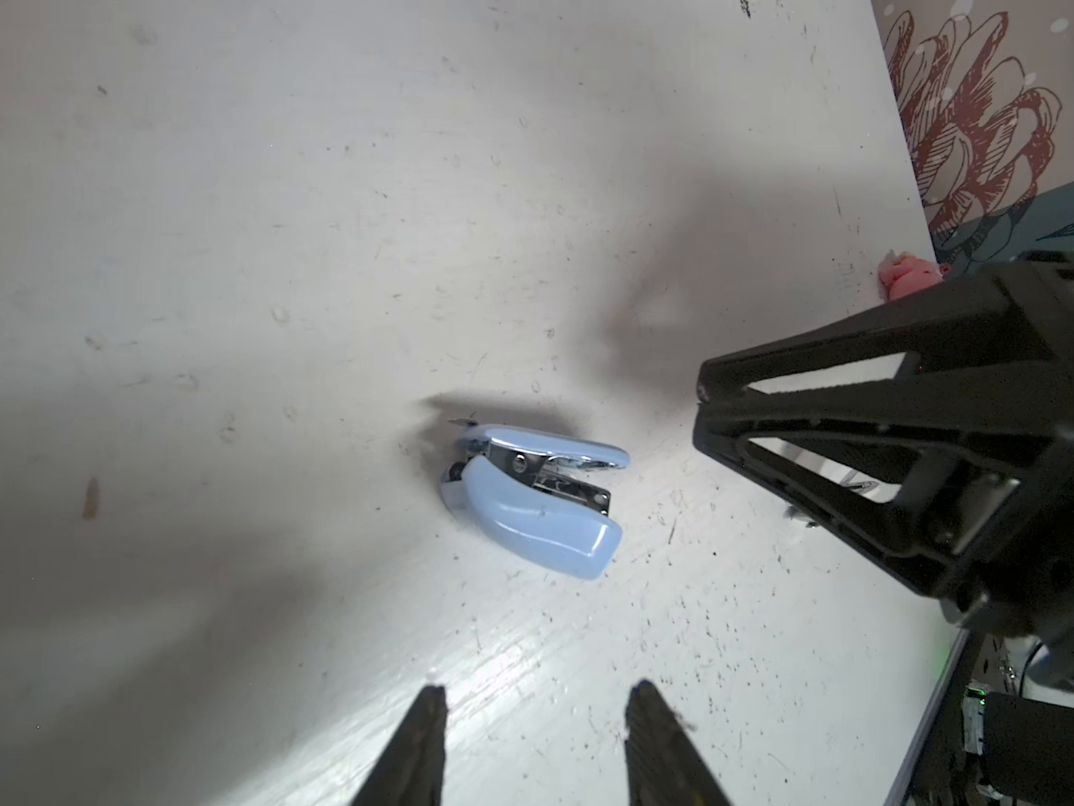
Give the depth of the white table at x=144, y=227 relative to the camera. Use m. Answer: approx. 0.115 metres
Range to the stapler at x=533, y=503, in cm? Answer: approx. 14.0 centimetres
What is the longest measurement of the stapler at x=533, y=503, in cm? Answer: approx. 5.3 centimetres
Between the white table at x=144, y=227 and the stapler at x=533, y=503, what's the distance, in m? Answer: approx. 0.114 metres
